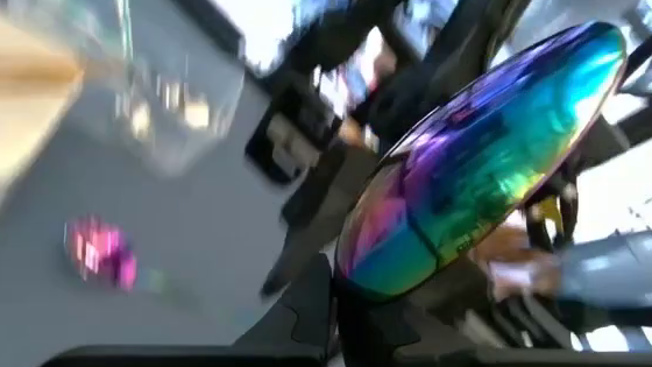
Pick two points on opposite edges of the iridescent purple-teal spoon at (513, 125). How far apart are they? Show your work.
Physical size ≈ 7.0 cm
Edges: (340, 278), (620, 31)
Size in pixels = sqrt((620 - 340)^2 + (278 - 31)^2) = 373 px
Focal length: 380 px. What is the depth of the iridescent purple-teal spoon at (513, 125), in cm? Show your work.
Distance = focal length * physical size / size in pixels = 380 * 7.0 / 373 = 7.1 cm
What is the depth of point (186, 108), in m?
0.442
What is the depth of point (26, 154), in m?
0.231
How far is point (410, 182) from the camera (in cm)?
7.7
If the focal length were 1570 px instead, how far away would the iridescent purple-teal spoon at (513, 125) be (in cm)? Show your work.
Distance = focal length * physical size / size in pixels = 1570 * 7.0 / 373 = 29.5 cm
